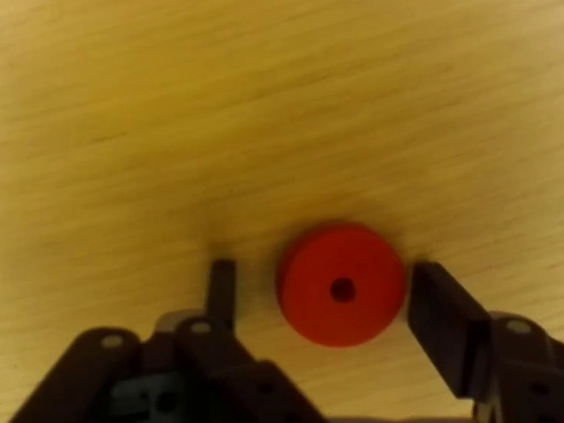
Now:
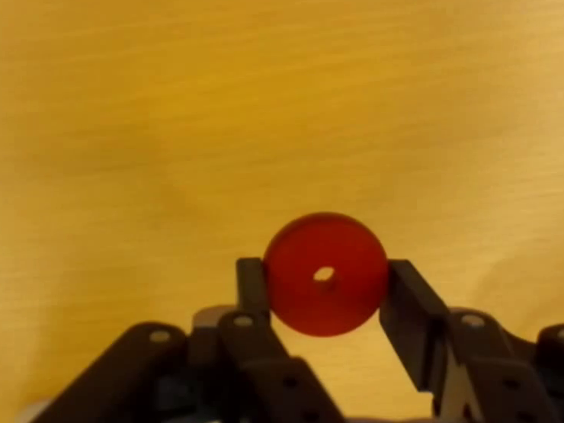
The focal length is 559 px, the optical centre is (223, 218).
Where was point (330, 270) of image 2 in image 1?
moved
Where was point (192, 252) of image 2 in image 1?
out of view
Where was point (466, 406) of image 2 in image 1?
on the gripper
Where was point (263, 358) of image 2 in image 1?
on the gripper
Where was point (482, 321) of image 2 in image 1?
on the gripper
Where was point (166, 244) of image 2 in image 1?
out of view
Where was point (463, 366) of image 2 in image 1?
on the gripper
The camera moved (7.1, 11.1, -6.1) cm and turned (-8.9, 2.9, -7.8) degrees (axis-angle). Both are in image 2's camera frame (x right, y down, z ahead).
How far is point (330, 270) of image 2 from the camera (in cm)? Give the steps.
In image 1: it moved, so can't triangulate
Estimated depth ≈ 16.1 cm
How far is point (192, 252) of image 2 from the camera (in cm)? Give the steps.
In image 1: out of view, so can't triangulate
Estimated depth ≈ 29.1 cm
